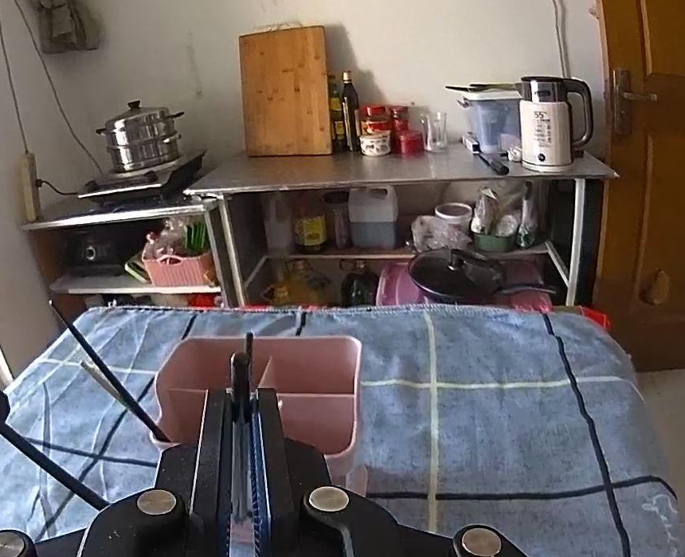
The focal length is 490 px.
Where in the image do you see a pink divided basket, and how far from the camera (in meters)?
(319,372), 0.382 meters

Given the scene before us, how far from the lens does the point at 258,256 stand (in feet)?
5.454

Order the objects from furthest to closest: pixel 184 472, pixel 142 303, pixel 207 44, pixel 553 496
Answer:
pixel 142 303 > pixel 207 44 > pixel 553 496 > pixel 184 472

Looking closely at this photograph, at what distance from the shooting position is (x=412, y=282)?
1570mm

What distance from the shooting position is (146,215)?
1.334m

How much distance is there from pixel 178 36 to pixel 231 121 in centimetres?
38.6

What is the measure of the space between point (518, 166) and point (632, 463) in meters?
0.997

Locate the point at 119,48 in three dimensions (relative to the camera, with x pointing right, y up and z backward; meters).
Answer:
(-0.815, 0.901, -1.597)

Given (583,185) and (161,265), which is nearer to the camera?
(583,185)

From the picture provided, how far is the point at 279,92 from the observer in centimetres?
158.2

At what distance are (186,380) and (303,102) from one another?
54.25 inches

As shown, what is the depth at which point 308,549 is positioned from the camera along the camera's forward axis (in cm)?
7.1

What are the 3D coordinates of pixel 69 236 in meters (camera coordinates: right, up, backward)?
(-0.983, 0.158, -1.582)

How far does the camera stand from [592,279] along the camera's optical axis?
1.418 m

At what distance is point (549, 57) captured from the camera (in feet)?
4.786

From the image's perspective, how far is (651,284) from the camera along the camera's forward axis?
1380 mm

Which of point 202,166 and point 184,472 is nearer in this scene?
point 184,472

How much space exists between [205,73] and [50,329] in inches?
44.09
